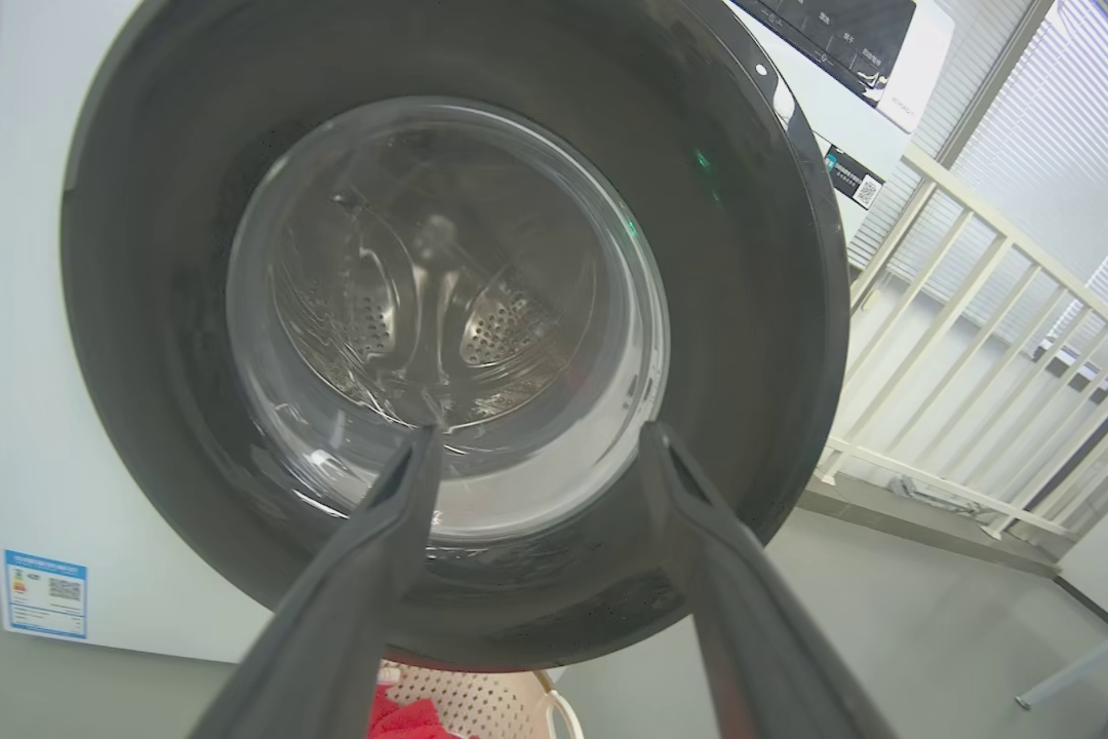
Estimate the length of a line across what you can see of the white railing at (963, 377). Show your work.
Physical size ≈ 86.9 cm
Edge pixels: (885, 471), (1058, 263)
Size in the image = sqrt((1058 - 885)^2 + (471 - 263)^2) = 271 px
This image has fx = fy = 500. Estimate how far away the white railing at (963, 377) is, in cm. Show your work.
Depth = focal length * physical size / size in the image = 500 * 86.9 / 271 = 160.3 cm
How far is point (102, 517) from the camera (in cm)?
40.6
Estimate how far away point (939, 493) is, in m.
1.931
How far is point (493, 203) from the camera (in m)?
0.370
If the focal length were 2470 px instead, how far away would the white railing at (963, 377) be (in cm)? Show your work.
Depth = focal length * physical size / size in the image = 2470 * 86.9 / 271 = 792.0 cm
